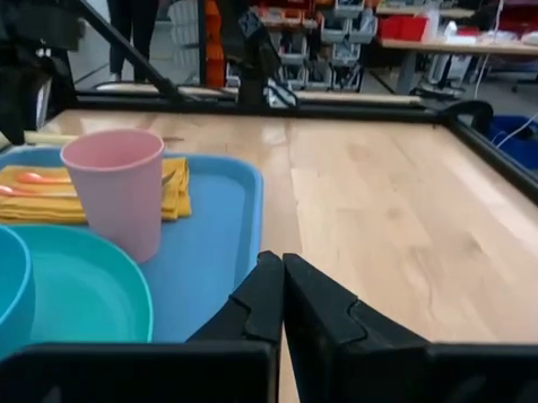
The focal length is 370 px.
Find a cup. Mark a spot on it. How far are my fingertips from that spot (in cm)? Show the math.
Where the fingertips would meet: at (278, 268), depth ~ 10.9 cm
Cup: at (112, 158), depth ~ 34.8 cm
Forward = object depth - fingertip depth = 34.8 - 10.9 = 23.9 cm
Right of the fingertips ~ -13.5 cm
Down from the fingertips ~ -6.4 cm
Total distance = sqrt(forward**2 + right**2 + down**2) = sqrt(23.9**2 + (-13.5)**2 + (-6.4)**2) = 28.2 cm
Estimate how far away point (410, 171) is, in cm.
53.0
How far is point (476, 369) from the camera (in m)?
0.03
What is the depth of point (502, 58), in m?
2.04
